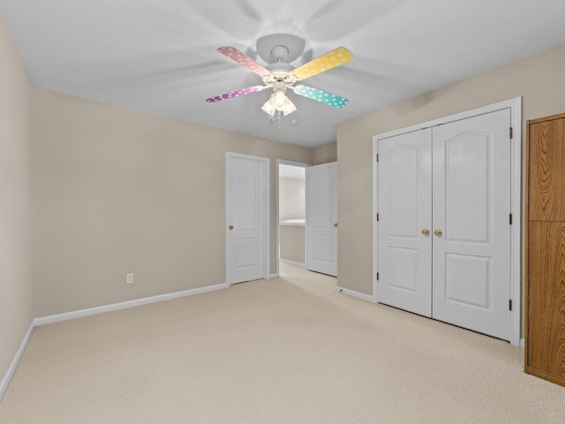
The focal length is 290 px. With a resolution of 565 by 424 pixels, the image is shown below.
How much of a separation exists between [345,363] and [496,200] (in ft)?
6.60

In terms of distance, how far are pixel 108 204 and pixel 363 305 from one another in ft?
10.9

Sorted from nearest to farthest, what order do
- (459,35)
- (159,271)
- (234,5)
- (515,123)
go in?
(234,5)
(459,35)
(515,123)
(159,271)

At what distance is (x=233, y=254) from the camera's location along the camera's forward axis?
15.0 feet

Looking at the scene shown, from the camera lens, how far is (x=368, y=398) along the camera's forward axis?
1784 millimetres

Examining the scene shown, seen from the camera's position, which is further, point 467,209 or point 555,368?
point 467,209

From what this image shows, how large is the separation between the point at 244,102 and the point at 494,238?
9.55 ft

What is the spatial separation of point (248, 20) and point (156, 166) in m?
2.37

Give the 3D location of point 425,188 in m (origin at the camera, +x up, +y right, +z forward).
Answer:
(0.26, 1.57, 3.22)

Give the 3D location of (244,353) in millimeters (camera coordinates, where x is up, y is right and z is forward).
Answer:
(-1151, -310, 2315)

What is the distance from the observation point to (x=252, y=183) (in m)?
4.79

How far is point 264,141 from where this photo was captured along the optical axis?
4898mm

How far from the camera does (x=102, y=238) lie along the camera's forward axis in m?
3.29

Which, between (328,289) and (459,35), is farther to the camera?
(328,289)

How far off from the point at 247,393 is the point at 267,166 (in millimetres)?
3675

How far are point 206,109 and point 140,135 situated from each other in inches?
35.2

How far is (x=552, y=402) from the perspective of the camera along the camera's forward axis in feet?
5.82

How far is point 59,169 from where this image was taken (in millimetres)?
3012

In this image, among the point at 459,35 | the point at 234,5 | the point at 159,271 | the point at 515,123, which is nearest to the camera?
the point at 234,5

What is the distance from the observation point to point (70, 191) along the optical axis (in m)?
3.07

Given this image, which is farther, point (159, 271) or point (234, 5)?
point (159, 271)

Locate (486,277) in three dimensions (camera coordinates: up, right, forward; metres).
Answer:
(-0.62, 1.91, 2.77)

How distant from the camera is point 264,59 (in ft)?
7.74
